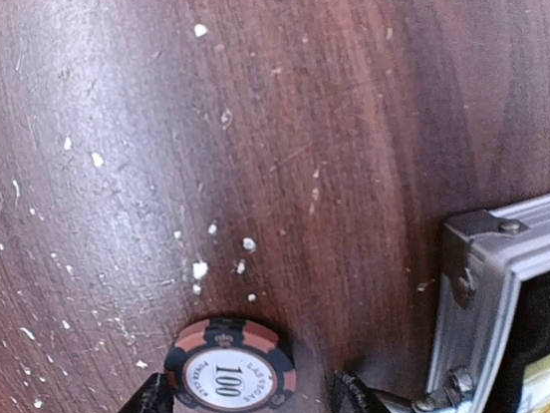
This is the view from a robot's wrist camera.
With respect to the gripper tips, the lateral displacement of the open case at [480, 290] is 5.3 cm to the right.
